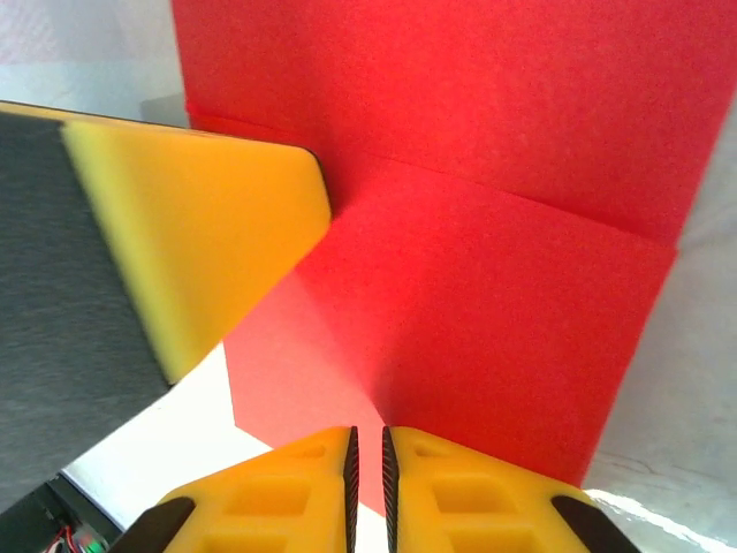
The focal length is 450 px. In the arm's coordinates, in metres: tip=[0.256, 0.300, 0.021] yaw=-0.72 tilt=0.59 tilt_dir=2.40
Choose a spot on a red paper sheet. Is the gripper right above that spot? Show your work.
Red paper sheet: pixel (579, 106)
Where the gripper would land: (397, 416)
Error right in the image ≈ 0.026 m
Error up in the image ≈ 0.066 m
Image right, in the arm's axes = (cos(yaw), sin(yaw)) = (cos(-0.72), sin(-0.72)) = (0.752, -0.659)
Image up, in the arm's axes = (-sin(yaw), cos(yaw)) = (0.659, 0.752)
Move = error right · image right + error up · image up = 0.026 · (0.752, -0.659) + 0.066 · (0.659, 0.752) = (0.063, 0.032) m
New position = tip + move = (0.256, 0.300) + (0.063, 0.032) = (0.319, 0.332) m
Length of the move = √(0.063² + 0.032²) = 0.071 m
Lined up (within 0.02 m)? 0.071 ≥ 0.02, so no
